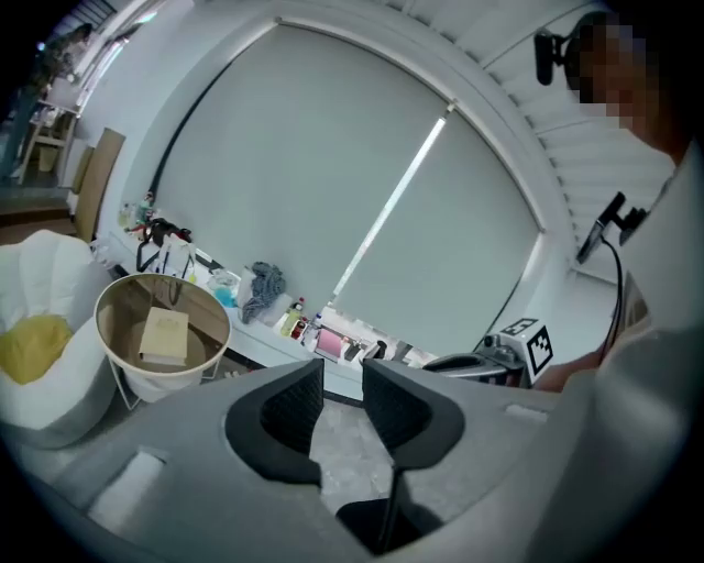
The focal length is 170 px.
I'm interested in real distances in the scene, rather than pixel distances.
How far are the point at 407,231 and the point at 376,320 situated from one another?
2.304 ft

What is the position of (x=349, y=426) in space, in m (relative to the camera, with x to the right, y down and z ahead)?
(-0.007, 1.165, 1.055)

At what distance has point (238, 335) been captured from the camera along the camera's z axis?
0.912 metres

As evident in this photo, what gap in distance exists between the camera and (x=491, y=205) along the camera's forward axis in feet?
3.773

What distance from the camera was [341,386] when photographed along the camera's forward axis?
113.0 cm

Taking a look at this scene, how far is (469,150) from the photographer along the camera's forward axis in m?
0.997

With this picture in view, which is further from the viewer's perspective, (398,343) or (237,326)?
(398,343)

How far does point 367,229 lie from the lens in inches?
41.34

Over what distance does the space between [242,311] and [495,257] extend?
211.5 cm

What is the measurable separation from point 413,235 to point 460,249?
472 millimetres

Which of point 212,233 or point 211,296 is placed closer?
point 211,296

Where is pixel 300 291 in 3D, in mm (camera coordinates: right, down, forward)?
(-333, 90, 1093)

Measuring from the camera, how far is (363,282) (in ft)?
3.779

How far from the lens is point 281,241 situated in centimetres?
98.8

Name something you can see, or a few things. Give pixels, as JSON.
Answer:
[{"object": "book", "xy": [165, 337]}]

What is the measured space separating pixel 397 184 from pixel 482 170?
2.887ft

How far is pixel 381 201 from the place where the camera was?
101.6 centimetres

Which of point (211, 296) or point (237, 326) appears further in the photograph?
point (237, 326)
